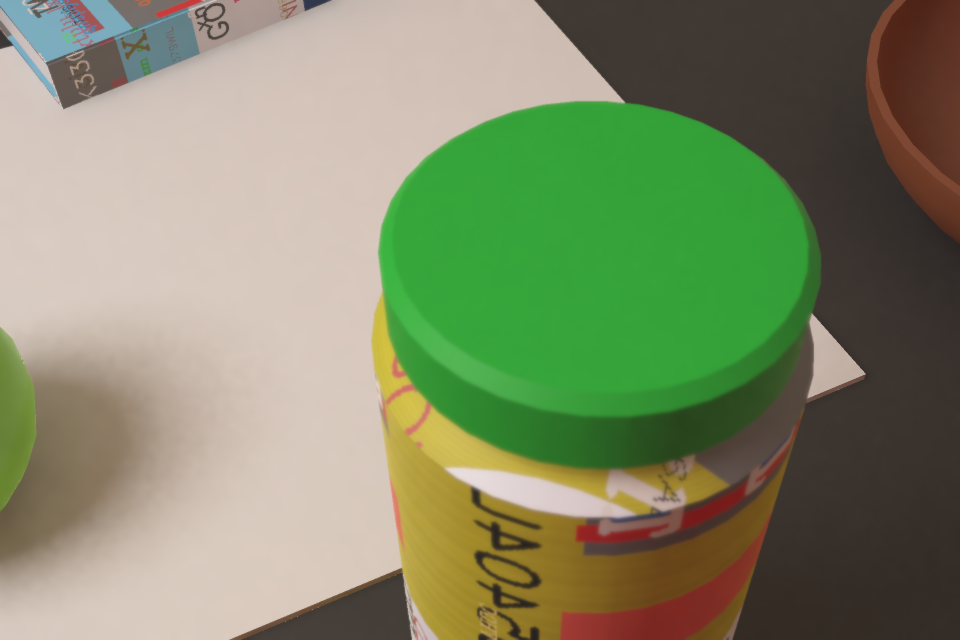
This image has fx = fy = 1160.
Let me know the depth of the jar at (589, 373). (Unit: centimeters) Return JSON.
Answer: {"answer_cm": 13.8}
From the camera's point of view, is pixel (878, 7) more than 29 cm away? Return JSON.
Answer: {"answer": true}
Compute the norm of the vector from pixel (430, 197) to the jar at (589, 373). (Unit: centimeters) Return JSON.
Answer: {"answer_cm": 3.7}
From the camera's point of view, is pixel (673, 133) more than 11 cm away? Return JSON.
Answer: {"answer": true}
